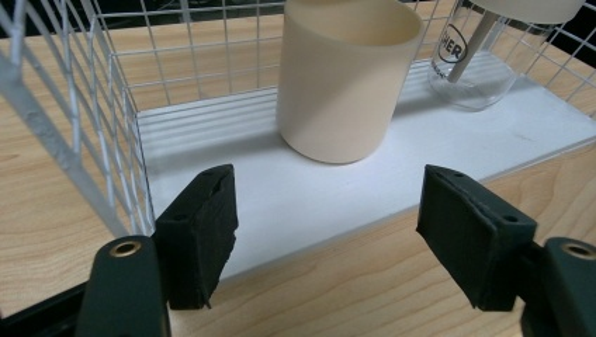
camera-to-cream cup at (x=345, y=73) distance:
16.4 centimeters.
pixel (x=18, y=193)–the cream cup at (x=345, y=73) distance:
22.2 centimeters.
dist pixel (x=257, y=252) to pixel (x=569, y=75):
45.1 centimeters.
